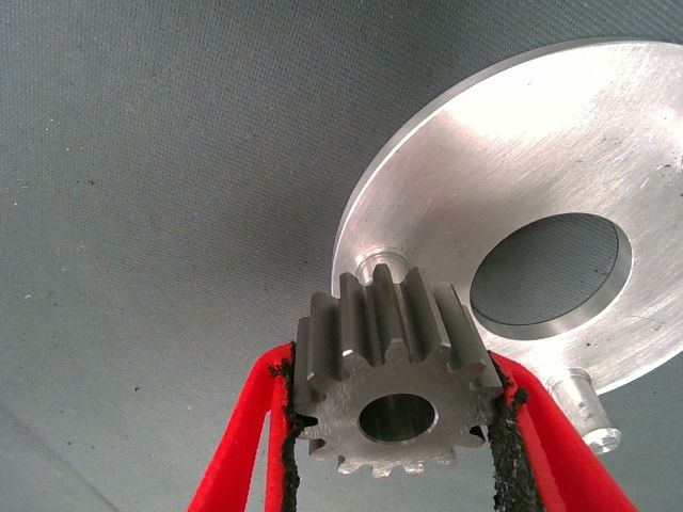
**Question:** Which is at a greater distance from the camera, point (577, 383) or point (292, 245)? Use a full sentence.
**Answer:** Checking point (577, 383) against point (292, 245), the farther from the camera turns out to be point (577, 383).

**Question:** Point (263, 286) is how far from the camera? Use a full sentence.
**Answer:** In camera coordinates, point (263, 286) has a depth of 0.131 m.

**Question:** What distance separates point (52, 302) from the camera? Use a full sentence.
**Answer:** Along the camera's viewing axis, point (52, 302) is 0.131 m out.

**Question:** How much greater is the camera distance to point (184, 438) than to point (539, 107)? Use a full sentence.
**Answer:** Subtracting the depth of point (539, 107) from that of point (184, 438) gives 0.077 m.

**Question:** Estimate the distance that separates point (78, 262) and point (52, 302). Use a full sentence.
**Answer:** Point (52, 302) lies at a distance from point (78, 262) of about 0.020 m.

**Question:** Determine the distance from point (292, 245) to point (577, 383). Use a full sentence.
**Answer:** The distance from point (292, 245) to point (577, 383) is 0.115 m.

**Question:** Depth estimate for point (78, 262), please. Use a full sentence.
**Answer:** The picture puts point (78, 262) at a depth of 0.123 m.

